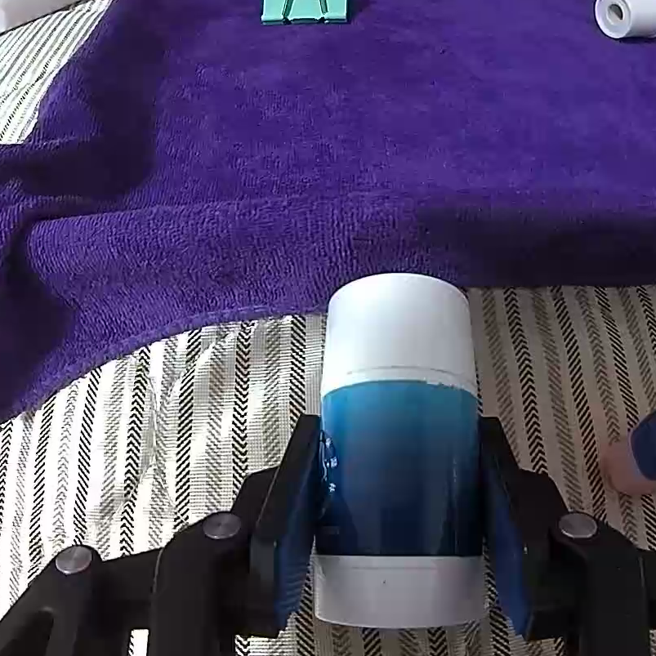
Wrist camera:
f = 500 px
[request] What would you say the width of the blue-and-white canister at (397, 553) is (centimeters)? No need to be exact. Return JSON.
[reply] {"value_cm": 3}
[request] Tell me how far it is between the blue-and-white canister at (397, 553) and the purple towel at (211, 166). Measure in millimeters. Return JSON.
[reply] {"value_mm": 139}
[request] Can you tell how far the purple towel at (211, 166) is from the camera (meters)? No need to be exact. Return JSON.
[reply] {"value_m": 0.16}
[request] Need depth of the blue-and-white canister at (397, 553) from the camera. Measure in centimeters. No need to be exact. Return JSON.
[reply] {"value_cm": 9}
